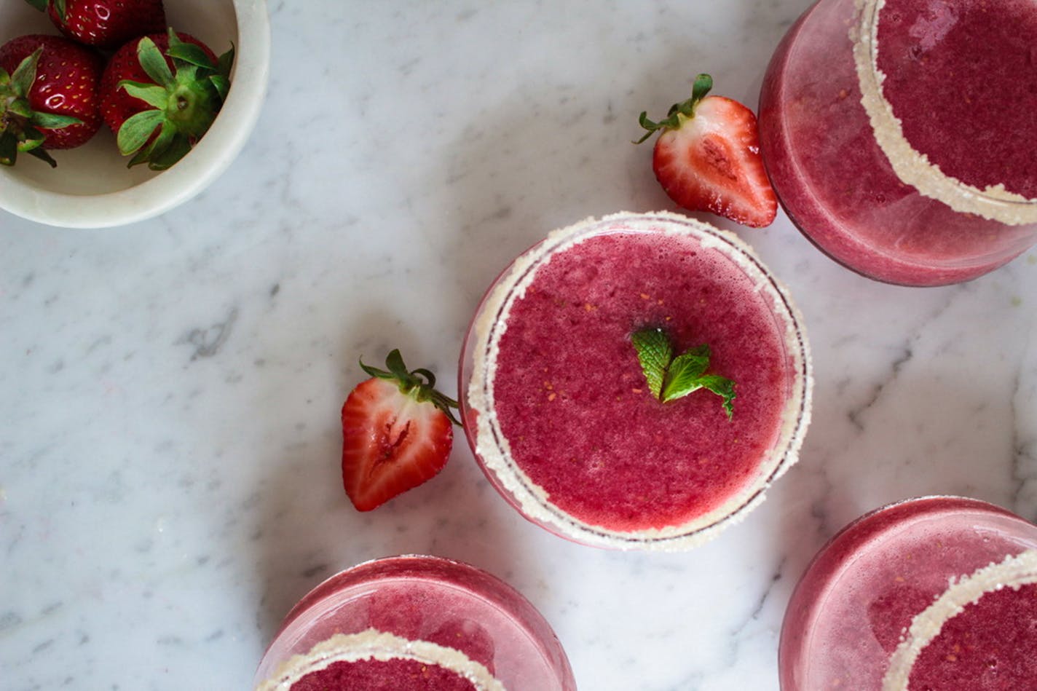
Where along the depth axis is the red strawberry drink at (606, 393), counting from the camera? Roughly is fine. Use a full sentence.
From where the picture was taken, the red strawberry drink at (606, 393) is about 33cm away.

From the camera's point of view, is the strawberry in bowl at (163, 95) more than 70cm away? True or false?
False

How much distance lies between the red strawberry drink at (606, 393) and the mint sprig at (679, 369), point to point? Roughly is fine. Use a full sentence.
In the real scene, the red strawberry drink at (606, 393) and the mint sprig at (679, 369) are separated by 2cm, point to point.

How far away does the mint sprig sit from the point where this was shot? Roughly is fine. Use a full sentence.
In this image, the depth of the mint sprig is roughly 32cm.

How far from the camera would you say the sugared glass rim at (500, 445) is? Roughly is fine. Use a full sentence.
The estimated depth of the sugared glass rim at (500, 445) from the camera is 33cm.

